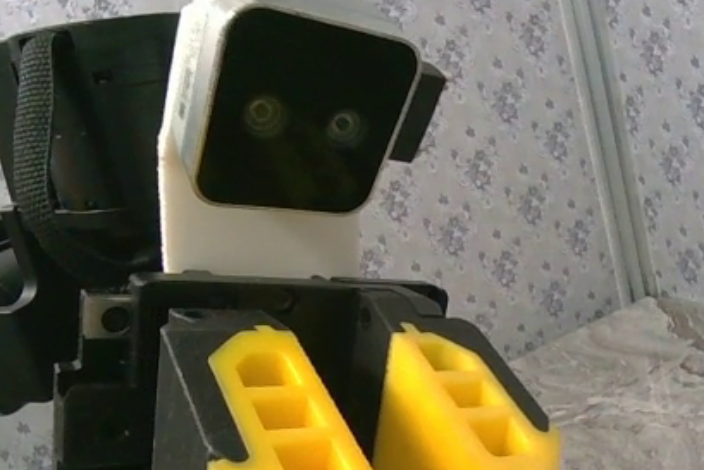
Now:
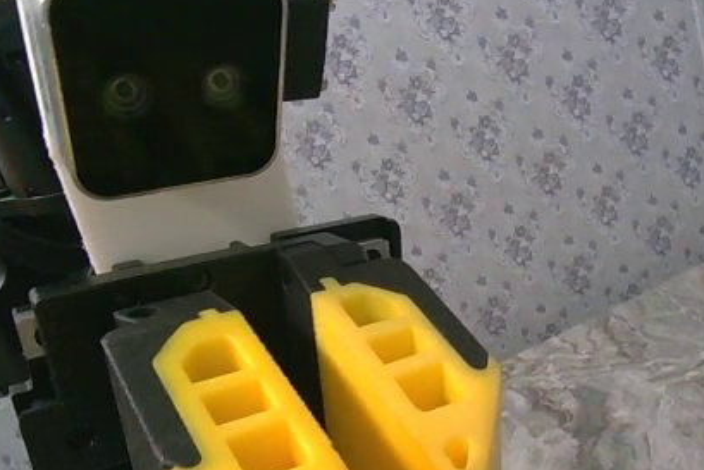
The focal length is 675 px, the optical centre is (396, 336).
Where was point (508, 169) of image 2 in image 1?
[416, 230]
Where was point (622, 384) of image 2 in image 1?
hidden
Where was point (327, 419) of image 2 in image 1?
moved
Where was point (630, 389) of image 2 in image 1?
hidden
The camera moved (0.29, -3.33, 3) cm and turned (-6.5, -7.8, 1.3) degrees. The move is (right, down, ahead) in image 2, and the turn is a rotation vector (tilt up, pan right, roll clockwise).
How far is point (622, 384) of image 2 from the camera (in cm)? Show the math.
Match in image 1: hidden, so can't triangulate
Depth ≈ 62.7 cm
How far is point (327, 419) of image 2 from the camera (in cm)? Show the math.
Match in image 1: it moved, so can't triangulate
Depth ≈ 14.3 cm
